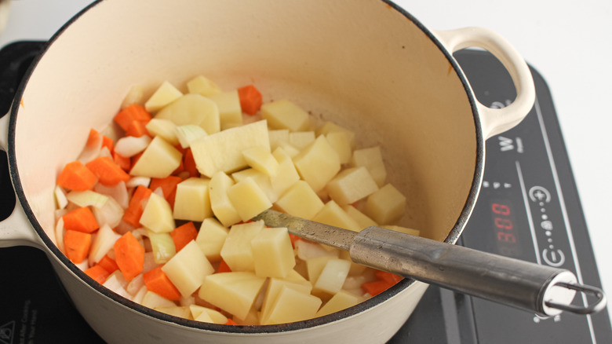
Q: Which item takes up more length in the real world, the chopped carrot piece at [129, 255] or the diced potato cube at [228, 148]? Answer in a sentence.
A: Of the chopped carrot piece at [129, 255] and the diced potato cube at [228, 148], the object with the longer maximum extent is the diced potato cube.
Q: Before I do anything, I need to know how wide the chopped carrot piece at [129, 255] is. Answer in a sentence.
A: A gripper closing on the chopped carrot piece at [129, 255] needs an opening of about 1.6 centimetres.
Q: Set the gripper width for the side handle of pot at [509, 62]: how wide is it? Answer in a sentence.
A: The side handle of pot at [509, 62] measures 3.4 centimetres across.
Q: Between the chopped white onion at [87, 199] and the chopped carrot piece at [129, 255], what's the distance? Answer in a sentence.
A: The actual distance between the chopped white onion at [87, 199] and the chopped carrot piece at [129, 255] is close to 4.8 centimetres.
